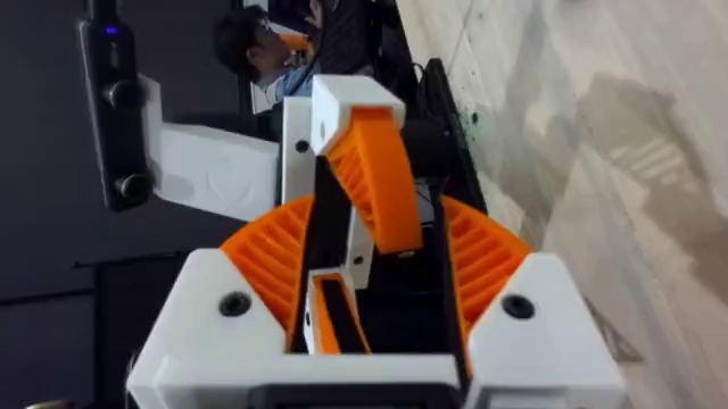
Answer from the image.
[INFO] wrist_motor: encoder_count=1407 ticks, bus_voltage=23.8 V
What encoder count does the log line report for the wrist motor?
The log line reports an encoder count of 1407 ticks.
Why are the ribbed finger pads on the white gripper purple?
They aren't purple; the ribbed finger pads are orange.
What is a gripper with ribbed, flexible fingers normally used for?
Grasping and holding objects
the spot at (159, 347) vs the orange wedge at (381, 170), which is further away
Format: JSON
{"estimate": "orange wedge at (381, 170)"}
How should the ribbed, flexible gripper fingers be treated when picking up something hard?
Close them gently so the flexible ribs bend around the item without being overstrained.
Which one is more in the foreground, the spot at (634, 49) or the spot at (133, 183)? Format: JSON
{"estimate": "spot at (634, 49)"}
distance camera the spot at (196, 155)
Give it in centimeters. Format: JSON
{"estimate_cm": 27.5}
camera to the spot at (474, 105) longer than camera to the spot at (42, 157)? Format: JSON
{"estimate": false}
